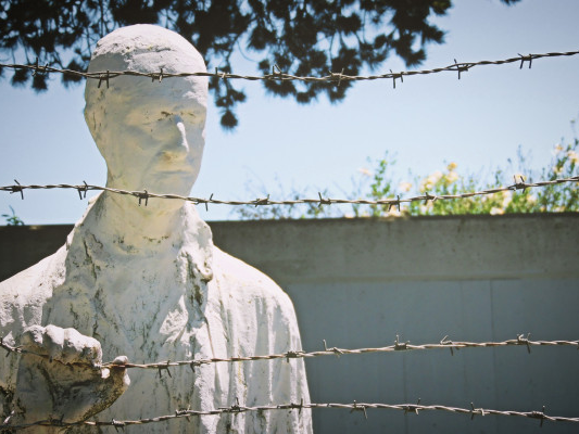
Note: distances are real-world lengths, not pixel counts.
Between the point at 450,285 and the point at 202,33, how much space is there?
8.16 feet

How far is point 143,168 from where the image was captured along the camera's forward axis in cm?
236

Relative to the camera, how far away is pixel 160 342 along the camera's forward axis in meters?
2.36

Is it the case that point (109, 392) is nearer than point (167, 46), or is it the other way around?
point (109, 392)

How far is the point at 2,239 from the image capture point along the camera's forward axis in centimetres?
501

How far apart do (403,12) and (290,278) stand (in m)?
2.09

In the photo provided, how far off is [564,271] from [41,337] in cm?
426

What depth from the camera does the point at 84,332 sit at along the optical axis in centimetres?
235

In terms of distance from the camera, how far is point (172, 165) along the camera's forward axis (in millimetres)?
2359

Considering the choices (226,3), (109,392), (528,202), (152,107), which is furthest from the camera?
(528,202)

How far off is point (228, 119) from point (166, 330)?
300cm

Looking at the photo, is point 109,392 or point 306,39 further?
point 306,39

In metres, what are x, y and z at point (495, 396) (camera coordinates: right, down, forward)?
(1.47, 1.28, 5.16)

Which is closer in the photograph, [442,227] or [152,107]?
[152,107]

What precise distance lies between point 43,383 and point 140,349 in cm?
47

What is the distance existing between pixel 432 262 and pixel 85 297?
10.9 ft

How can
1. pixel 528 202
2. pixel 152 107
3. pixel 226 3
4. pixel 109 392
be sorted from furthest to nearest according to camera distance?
pixel 528 202, pixel 226 3, pixel 152 107, pixel 109 392

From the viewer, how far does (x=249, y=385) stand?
97.2 inches

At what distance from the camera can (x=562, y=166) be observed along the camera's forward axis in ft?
20.4

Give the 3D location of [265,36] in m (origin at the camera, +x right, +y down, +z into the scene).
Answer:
(-0.17, -1.28, 5.16)

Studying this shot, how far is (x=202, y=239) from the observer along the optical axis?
2592 millimetres

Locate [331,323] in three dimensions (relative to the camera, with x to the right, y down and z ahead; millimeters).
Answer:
(302, 763, 5202)

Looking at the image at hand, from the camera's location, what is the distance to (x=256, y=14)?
5.18 metres
